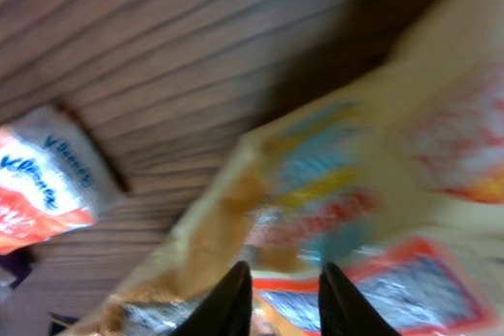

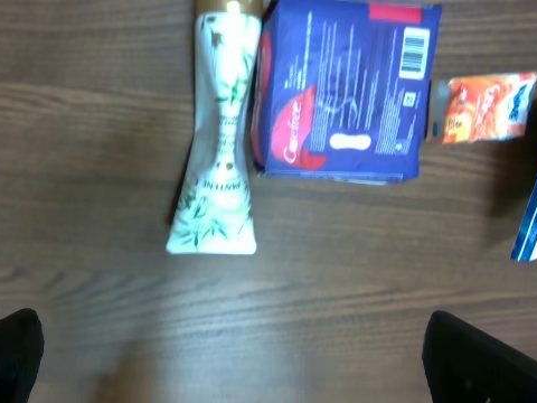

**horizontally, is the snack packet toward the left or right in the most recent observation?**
Right.

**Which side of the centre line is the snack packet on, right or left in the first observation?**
Left.

